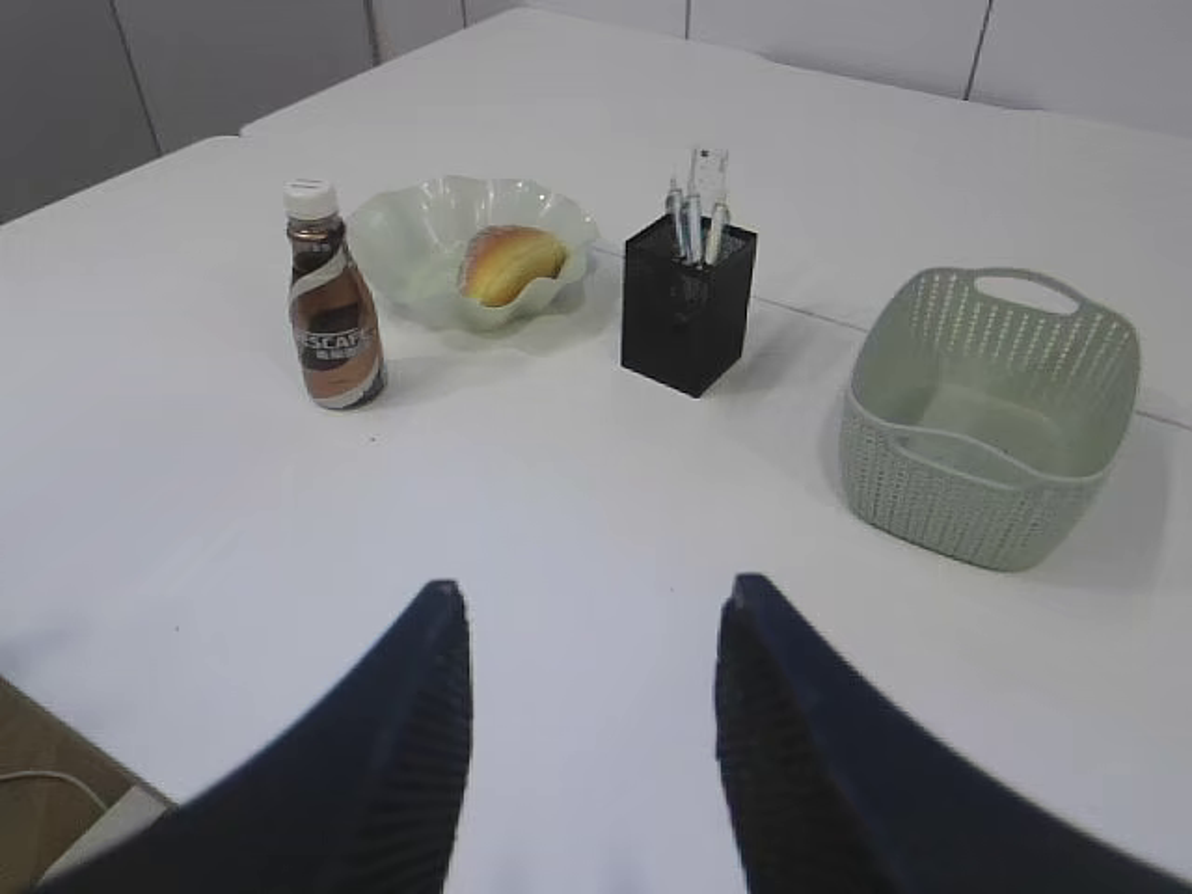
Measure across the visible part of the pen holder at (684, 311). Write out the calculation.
Actual size ~ 9.4 cm
Edge pixels: (624, 298), (746, 315)
Apparent size = sqrt((746 - 624)**2 + (315 - 298)**2) = 123 px
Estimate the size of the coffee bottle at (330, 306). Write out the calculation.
Actual size ~ 16.5 cm
Edge pixels: (304, 180), (352, 407)
Apparent size = sqrt((352 - 304)**2 + (407 - 180)**2) = 232 px
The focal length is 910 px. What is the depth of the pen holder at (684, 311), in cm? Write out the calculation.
Distance = focal length * actual size / apparent size = 910 * 9.4 / 123 = 69.5 cm
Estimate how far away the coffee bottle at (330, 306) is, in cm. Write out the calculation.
Distance = focal length * actual size / apparent size = 910 * 16.5 / 232 = 64.7 cm
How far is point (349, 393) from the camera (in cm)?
65.8
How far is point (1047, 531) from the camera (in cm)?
52.3
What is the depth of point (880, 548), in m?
0.568
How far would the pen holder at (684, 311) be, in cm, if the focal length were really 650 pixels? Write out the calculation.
Distance = focal length * actual size / apparent size = 650 * 9.4 / 123 = 49.7 cm
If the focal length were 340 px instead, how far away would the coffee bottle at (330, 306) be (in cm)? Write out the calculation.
Distance = focal length * actual size / apparent size = 340 * 16.5 / 232 = 24.2 cm
